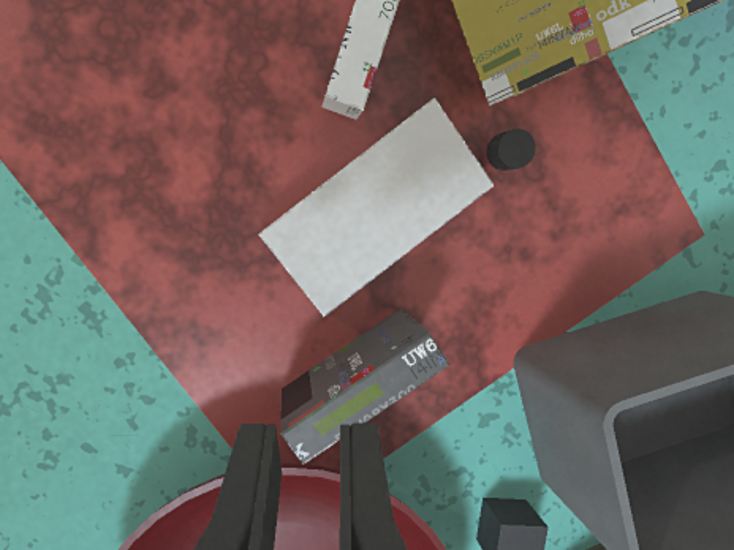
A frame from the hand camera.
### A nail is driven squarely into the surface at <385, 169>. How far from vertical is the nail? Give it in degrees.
0

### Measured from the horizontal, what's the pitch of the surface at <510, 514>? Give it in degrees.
90

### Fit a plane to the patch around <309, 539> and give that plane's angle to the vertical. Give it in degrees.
90

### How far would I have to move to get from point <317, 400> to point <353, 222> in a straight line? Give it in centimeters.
7.4

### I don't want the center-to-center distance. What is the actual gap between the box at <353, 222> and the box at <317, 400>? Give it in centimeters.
2.1

